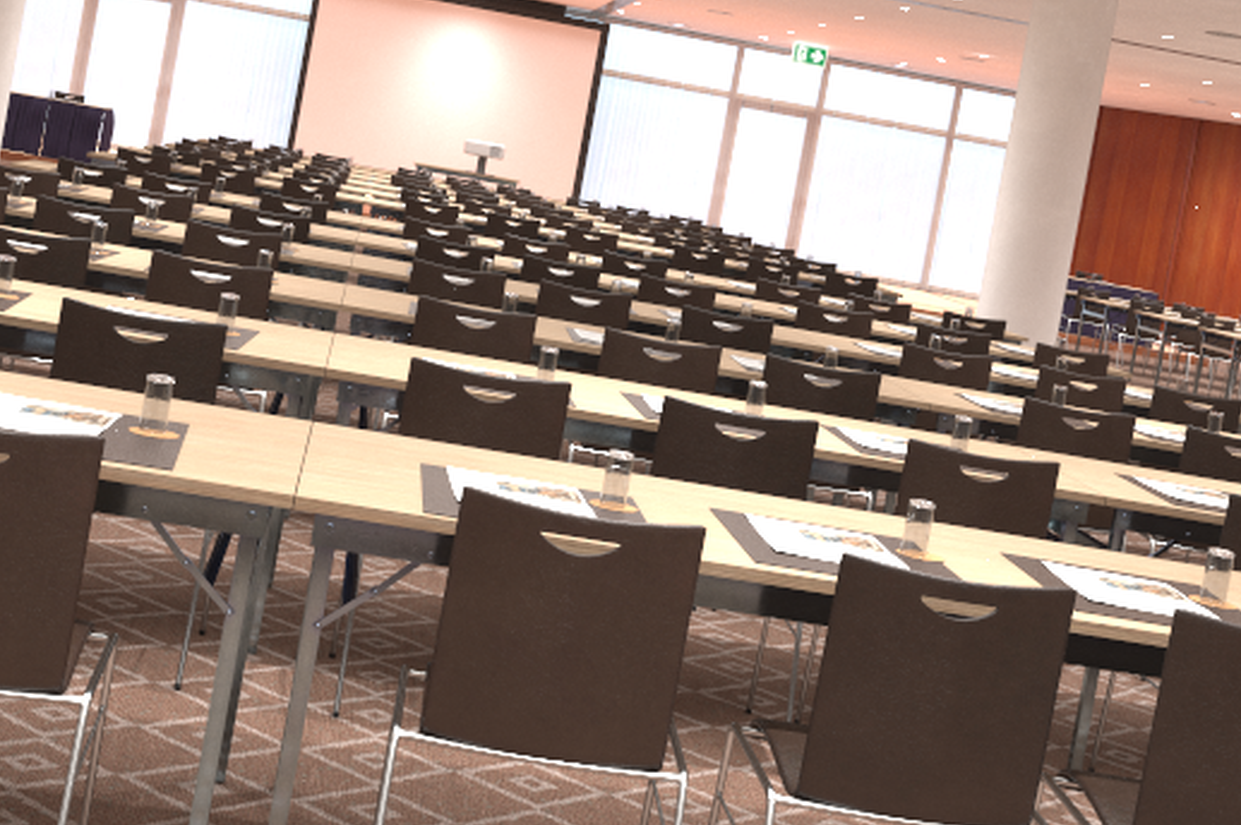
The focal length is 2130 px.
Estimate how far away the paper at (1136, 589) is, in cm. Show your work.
Edge pixels: (1060, 581), (1204, 608)
Real size ≈ 31.0 cm
Size in the image = sqrt((1204 - 1060)^2 + (608 - 581)^2) = 147 px
Distance from the camera = focal length * real size / size in the image = 2130 * 31.0 / 147 = 449.2 cm
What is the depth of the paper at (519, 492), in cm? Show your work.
Edge pixels: (449, 483), (594, 508)
Real size ≈ 30.1 cm
Size in the image = sqrt((594 - 449)^2 + (508 - 483)^2) = 147 px
Distance from the camera = focal length * real size / size in the image = 2130 * 30.1 / 147 = 436.1 cm
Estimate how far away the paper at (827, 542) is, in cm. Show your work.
Edge pixels: (758, 534), (901, 559)
Real size ≈ 30.1 cm
Size in the image = sqrt((901 - 758)^2 + (559 - 534)^2) = 145 px
Distance from the camera = focal length * real size / size in the image = 2130 * 30.1 / 145 = 442.2 cm
